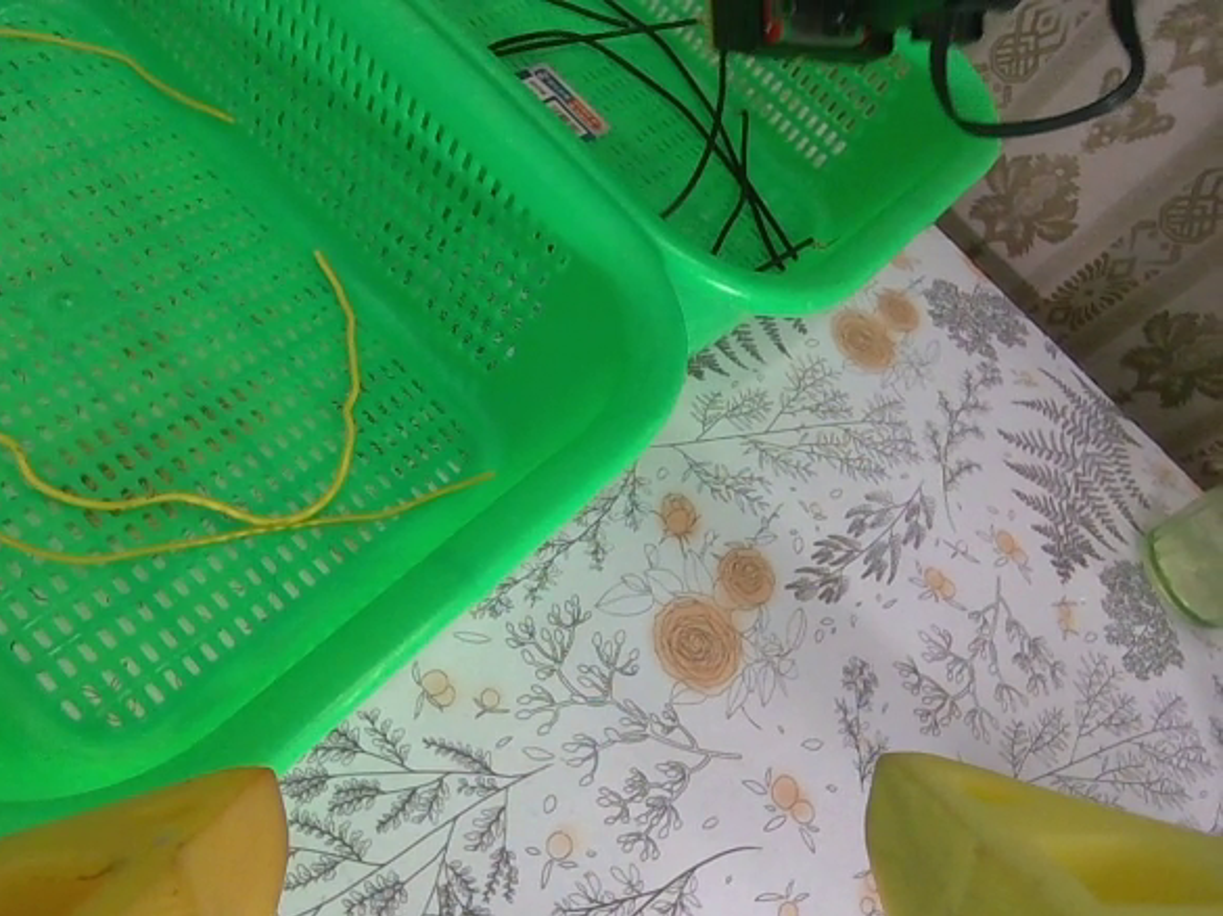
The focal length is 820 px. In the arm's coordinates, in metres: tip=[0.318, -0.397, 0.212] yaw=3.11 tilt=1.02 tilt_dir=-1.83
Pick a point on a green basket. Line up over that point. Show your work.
Green basket: pixel (105, 291)
Spot straight below the gripper: (368, 909)
Gap right in the image ≈ -0.122 m
Gap up in the image ≈ 0.205 m
Image right, in the arm's axes = (cos(yaw), sin(yaw)) = (cos(3.11), sin(3.11)) = (-1.000, 0.032)
Image up, in the arm's axes = (-sin(yaw), cos(yaw)) = (-0.032, -1.000)
Move = gap right × image right + gap up × image up = -0.122 × (-1.000, 0.032) + 0.205 × (-0.032, -1.000) = (0.115, -0.209) m
Target = tip + move = (0.318, -0.397) + (0.115, -0.209) = (0.433, -0.606) m
Length of the move = √(0.115² + (-0.209)²) = 0.239 m
Lined up to begin with (within 0.02 m)? 0.239 ≥ 0.02, so no
